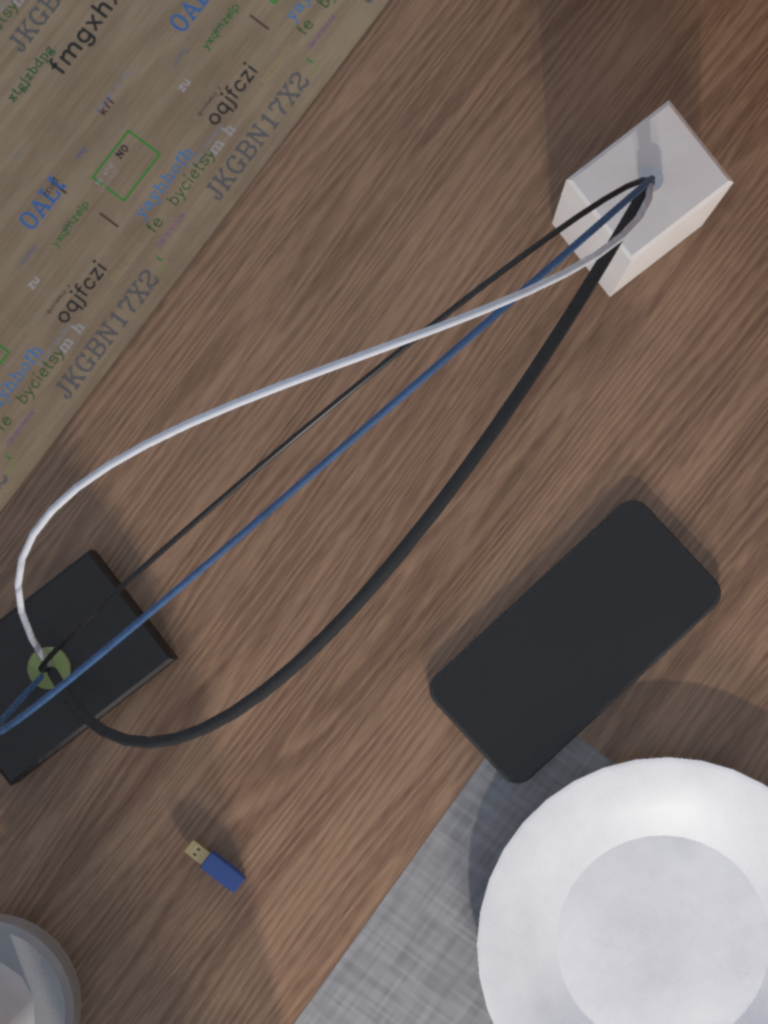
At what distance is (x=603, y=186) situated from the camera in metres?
1.18

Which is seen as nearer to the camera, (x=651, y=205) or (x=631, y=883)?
(x=651, y=205)

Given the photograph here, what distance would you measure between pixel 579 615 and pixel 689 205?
249 millimetres

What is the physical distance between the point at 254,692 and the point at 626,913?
0.34 m

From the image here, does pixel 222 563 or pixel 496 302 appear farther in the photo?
pixel 222 563

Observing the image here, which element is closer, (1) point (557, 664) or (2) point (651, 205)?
(2) point (651, 205)

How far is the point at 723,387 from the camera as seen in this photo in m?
1.32

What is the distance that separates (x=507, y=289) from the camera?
1.32m

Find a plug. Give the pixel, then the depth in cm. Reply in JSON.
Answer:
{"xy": [216, 866], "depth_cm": 130.3}

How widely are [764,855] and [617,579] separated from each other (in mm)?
170

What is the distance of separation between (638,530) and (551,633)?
0.07 metres

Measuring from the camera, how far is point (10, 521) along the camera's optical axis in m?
1.32

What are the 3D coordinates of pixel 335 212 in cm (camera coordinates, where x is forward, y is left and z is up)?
(132.6, 2.7, 16.6)

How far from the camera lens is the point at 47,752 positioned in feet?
4.24

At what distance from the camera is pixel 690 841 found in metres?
1.31

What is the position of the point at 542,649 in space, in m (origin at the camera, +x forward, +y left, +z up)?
(1.307, -0.087, -0.075)

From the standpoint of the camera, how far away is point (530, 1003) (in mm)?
1295

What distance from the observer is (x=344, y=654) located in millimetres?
1318
